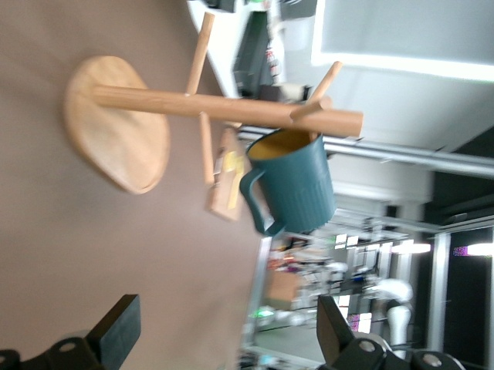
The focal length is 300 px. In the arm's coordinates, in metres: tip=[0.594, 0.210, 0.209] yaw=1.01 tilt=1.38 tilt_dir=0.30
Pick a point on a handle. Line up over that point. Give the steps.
Handle: at (248, 181)
Spot straight below the gripper: left of the picture
Gap right in the picture ≈ 0.138 m
Gap up in the picture ≈ -0.042 m
Picture right, in the arm's axes = (cos(yaw), sin(yaw)) = (cos(1.01), sin(1.01)) = (0.532, 0.847)
Picture up, in the arm's axes = (-sin(yaw), cos(yaw)) = (-0.847, 0.532)
Move = gap right × picture right + gap up × picture up = 0.138 × (0.532, 0.847) + (-0.042) × (-0.847, 0.532) = (0.109, 0.095) m
New position = tip + move = (0.594, 0.210) + (0.109, 0.095) = (0.703, 0.305) m
Distance to move = √(0.109² + 0.095²) = 0.145 m
Already lined up (within 0.02 m)? 0.145 ≥ 0.02, so no
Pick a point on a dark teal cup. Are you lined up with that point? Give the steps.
Dark teal cup: at (290, 169)
Spot straight below the gripper: left of the picture
Gap right in the picture ≈ 0.153 m
Gap up in the picture ≈ -0.033 m
Picture right, in the arm's axes = (cos(yaw), sin(yaw)) = (cos(1.01), sin(1.01)) = (0.532, 0.847)
Picture up, in the arm's axes = (-sin(yaw), cos(yaw)) = (-0.847, 0.532)
Move = gap right × picture right + gap up × picture up = 0.153 × (0.532, 0.847) + (-0.033) × (-0.847, 0.532) = (0.109, 0.112) m
New position = tip + move = (0.594, 0.210) + (0.109, 0.112) = (0.703, 0.322) m
Distance to move = √(0.109² + 0.112²) = 0.156 m
Lined up (within 0.02 m)? 0.156 ≥ 0.02, so no
